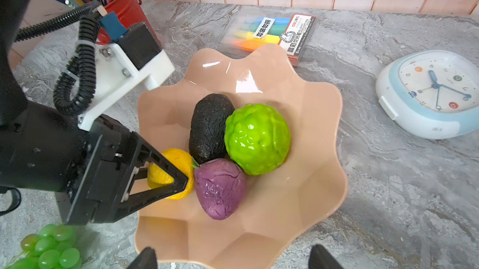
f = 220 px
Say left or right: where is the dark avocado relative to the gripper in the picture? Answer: left
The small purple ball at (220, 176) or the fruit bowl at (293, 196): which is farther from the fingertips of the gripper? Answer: fruit bowl
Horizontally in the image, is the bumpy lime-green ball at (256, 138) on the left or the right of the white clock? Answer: left
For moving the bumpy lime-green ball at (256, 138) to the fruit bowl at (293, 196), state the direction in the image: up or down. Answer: down
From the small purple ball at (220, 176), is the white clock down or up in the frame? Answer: up
